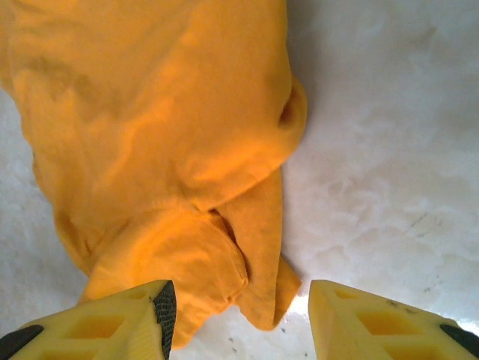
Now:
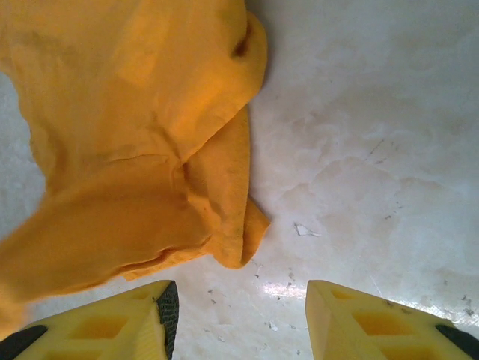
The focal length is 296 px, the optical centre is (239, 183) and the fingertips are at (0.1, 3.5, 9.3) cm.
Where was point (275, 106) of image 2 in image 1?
[311, 166]
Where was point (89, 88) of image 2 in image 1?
[106, 124]
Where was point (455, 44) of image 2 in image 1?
out of view
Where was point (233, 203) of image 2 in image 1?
[266, 264]
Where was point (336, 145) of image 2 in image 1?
[375, 212]
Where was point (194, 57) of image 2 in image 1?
[233, 116]
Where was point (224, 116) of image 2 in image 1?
[256, 174]
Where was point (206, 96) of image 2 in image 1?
[239, 152]
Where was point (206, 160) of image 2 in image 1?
[237, 215]
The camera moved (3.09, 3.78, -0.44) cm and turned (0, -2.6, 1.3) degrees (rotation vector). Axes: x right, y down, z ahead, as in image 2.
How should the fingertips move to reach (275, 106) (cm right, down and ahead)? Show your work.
Match in image 1: (311, 166)
Lens distortion: small
With the camera's turn undone = (311, 166) rotated by (0, 2.6, -1.3) degrees = (325, 164)
Shift in y = 164 - 106 = 58 px
Pixels from centre = 164 - 183 = -19 px
Depth = (focal length * move down - pixels from centre * move ahead) / shift = (296 * 3.78 - (-19) * (-0.44)) / 58 = (1118.88 - 8.36) / 58 = 1110.52 / 58 = 19.1 cm
Right of the camera = (x - centre x) * depth / focal length = (275 - 239) * 19.1 / 296 = 2.3 cm
Down from the camera = (y - centre y) * depth / focal length = (106 - 183) * 19.1 / 296 = -5.0 cm
From the fingertips = (right, down, depth) - fingertips = (2.3, -5.0, 19.1) - (0.1, 3.5, 9.3) = (2.2, -8.5, 9.8) cm
Would the fingertips close on that exact spot? no
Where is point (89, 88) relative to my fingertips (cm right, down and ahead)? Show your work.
Match in image 1: (106, 124)
Lens distortion: small
With the camera's turn undone = (106, 124) rotated by (0, 2.6, -1.3) degrees = (121, 128)
Shift in y = 128 - 88 = 40 px
Pixels from centre = 128 - 183 = -55 px
Depth = (focal length * move down - pixels from centre * move ahead) / shift = (296 * 3.78 - (-55) * (-0.44)) / 40 = (1118.88 - 24.2) / 40 = 1094.68 / 40 = 27.4 cm
Right of the camera ≈ -14.0 cm
Down from the camera ≈ -8.9 cm
From the fingertips = (right, down, depth) - fingertips = (-14.0, -8.9, 27.4) - (0.1, 3.5, 9.3) = (-14.1, -12.4, 18.1) cm
Would the fingertips close on that exact spot? no
